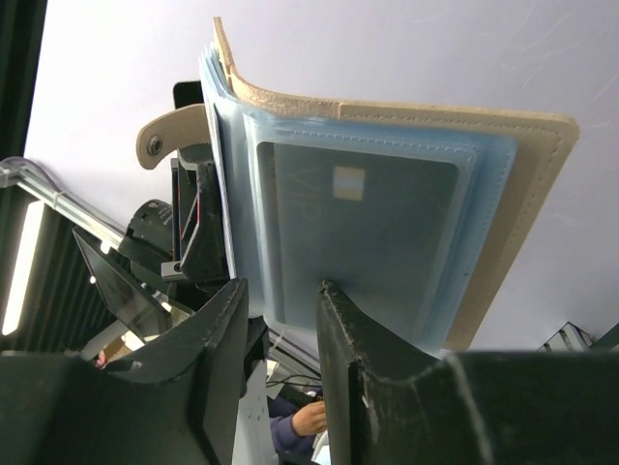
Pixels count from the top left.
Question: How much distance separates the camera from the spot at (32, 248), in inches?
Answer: about 107.1 in

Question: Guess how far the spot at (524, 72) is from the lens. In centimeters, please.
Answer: about 51.5 cm

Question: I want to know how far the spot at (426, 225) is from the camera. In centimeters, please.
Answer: about 12.0 cm

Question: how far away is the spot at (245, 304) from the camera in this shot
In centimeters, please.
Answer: about 12.9 cm

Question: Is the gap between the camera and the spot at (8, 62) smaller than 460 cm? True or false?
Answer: true

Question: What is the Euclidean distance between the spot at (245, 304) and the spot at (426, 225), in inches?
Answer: about 2.3 in

